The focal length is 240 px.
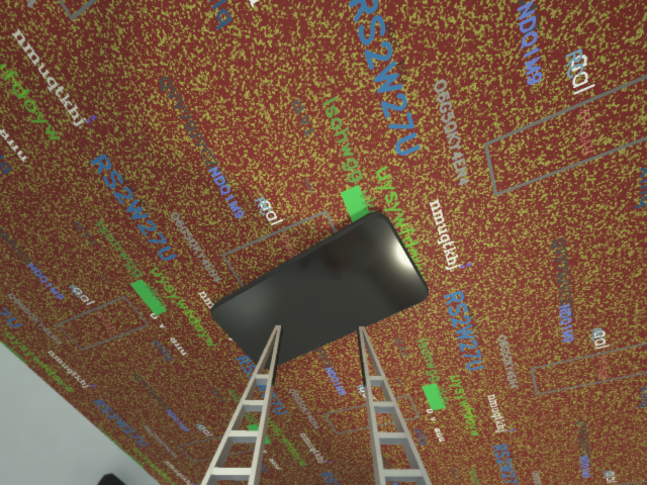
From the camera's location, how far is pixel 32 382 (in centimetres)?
134.4

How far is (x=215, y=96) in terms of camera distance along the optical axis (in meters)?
0.129

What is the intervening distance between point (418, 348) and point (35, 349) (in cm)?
33.5

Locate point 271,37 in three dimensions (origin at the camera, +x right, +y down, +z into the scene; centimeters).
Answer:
(-2.6, -10.1, 11.8)

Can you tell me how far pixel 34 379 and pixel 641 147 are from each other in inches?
90.69

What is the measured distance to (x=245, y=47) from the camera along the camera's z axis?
0.120 meters

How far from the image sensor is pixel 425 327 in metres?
0.174

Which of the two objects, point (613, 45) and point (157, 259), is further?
point (157, 259)

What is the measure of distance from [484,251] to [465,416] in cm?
15.6

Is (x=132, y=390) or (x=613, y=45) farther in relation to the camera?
(x=132, y=390)

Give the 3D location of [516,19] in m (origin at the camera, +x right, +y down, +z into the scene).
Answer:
(0.088, -0.101, 0.108)

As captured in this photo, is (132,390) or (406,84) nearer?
(406,84)

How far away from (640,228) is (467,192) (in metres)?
0.102

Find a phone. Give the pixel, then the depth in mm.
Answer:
(325,291), 160 mm

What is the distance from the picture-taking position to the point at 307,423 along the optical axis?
0.737ft

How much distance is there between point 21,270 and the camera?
0.184m

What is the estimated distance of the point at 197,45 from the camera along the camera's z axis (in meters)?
0.121

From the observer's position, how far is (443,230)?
0.147m
